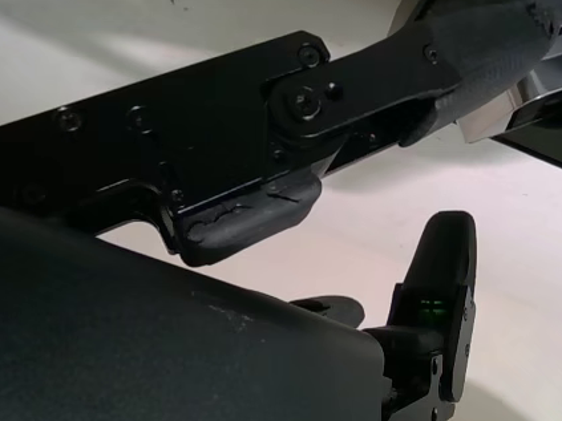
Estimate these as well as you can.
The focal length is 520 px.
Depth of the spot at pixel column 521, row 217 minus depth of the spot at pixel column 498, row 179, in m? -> Something like 0.048 meters.
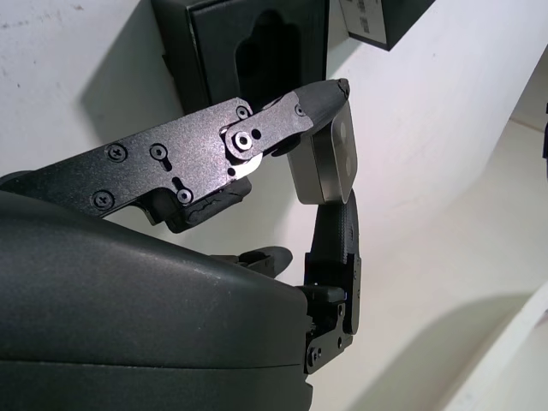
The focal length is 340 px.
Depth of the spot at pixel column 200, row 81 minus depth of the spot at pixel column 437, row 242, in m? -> Something like -0.879 meters.
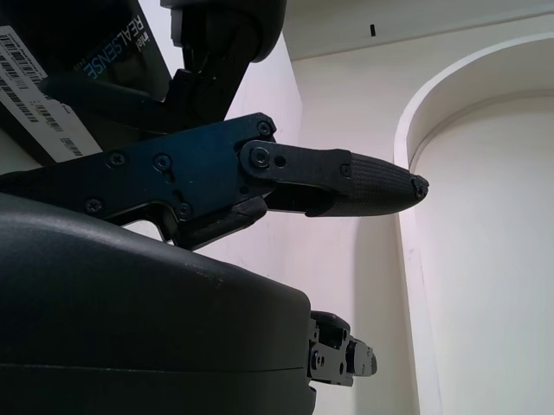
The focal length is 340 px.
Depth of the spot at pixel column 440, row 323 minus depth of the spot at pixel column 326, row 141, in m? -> Something like -0.485 meters.
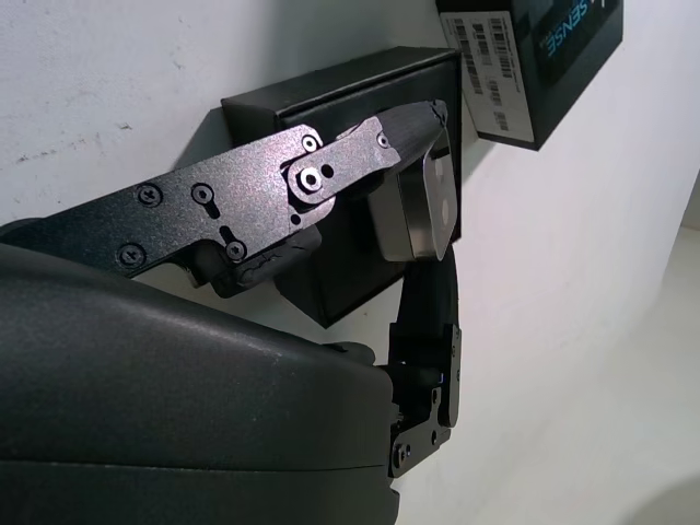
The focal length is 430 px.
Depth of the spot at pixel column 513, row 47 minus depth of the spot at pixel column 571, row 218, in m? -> Something like -0.202 meters.
